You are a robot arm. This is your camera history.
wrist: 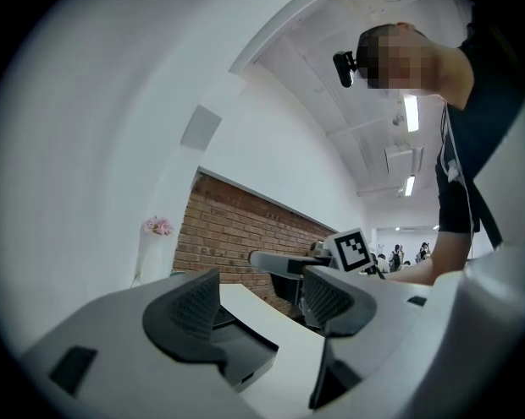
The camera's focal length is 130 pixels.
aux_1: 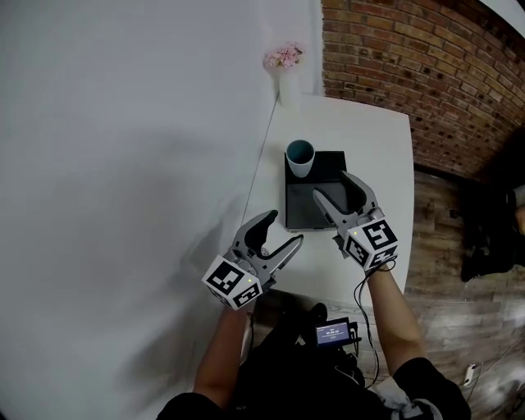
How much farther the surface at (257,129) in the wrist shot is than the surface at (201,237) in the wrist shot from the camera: 16.0 centimetres.
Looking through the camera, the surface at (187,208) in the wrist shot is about 72.1 centimetres away.
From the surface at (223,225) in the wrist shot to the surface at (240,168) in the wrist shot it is 40.9 centimetres.
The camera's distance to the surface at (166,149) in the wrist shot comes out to 46.8 centimetres.
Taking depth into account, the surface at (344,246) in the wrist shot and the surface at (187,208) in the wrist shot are 80.6 centimetres apart.
